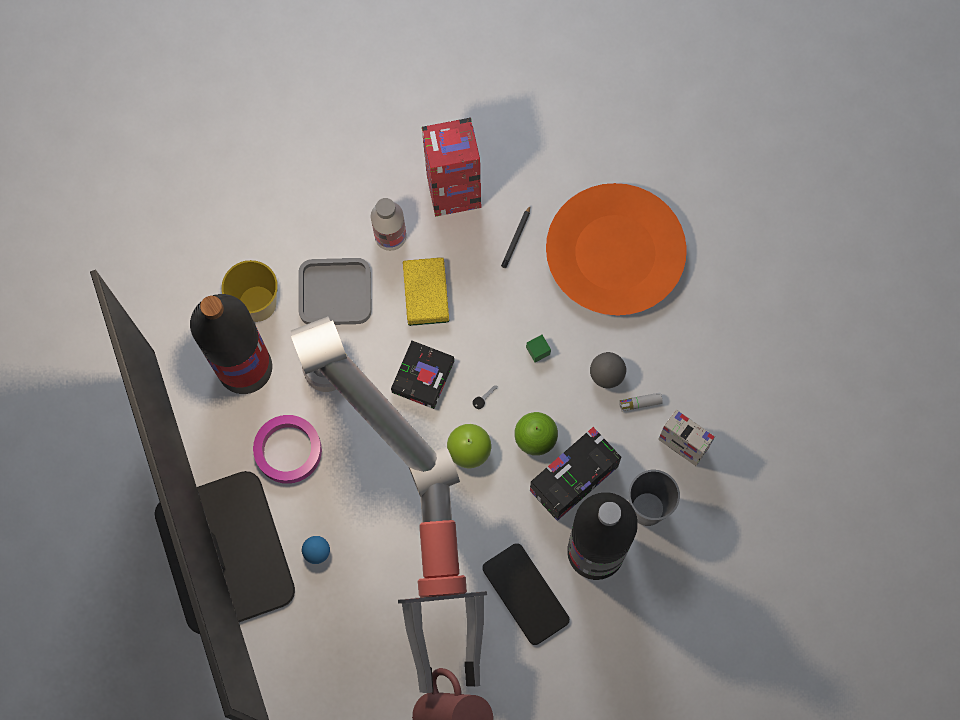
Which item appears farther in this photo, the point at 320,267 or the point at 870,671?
the point at 320,267

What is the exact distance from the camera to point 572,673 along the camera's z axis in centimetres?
238.4

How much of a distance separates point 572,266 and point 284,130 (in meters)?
0.531

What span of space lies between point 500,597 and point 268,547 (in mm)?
362

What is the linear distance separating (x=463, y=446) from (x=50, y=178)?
82.8 centimetres

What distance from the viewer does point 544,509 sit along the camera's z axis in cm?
245.5

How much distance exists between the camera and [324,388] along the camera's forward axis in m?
2.487

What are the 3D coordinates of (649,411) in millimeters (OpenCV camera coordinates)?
(265, 81, 2497)

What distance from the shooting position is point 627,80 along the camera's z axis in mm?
2657

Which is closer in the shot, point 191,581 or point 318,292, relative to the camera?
point 191,581

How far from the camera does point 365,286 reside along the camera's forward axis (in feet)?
8.386

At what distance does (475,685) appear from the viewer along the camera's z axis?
88.00 inches

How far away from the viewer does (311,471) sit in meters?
2.464

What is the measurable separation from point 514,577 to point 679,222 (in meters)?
0.629

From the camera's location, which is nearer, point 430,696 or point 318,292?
point 430,696

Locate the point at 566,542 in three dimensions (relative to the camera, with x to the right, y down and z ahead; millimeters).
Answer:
(132, 279, 2440)

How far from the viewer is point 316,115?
2.644m
